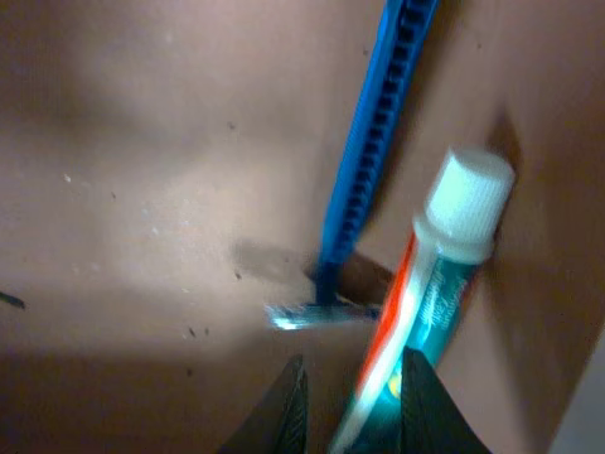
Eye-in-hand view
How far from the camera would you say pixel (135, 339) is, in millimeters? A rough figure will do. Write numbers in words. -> one hundred sixty-seven millimetres
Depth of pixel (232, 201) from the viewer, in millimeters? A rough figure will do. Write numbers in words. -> one hundred forty-one millimetres
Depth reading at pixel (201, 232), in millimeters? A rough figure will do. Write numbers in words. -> one hundred forty-seven millimetres
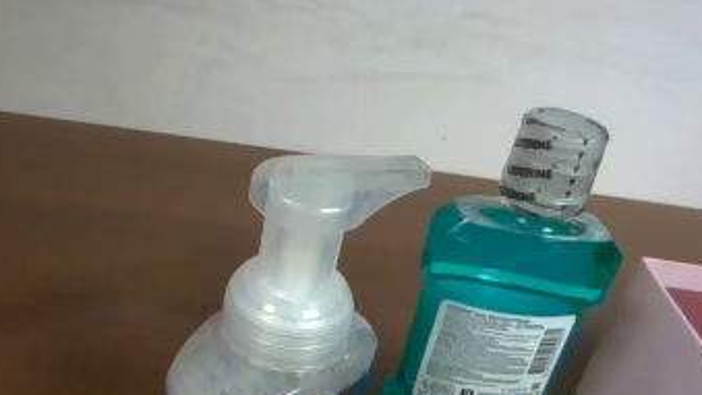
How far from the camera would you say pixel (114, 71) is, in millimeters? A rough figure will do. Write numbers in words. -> five hundred eighty-four millimetres
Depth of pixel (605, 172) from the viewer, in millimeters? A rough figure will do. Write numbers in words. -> six hundred fifty-two millimetres
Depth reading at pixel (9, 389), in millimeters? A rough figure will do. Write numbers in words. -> three hundred eight millimetres
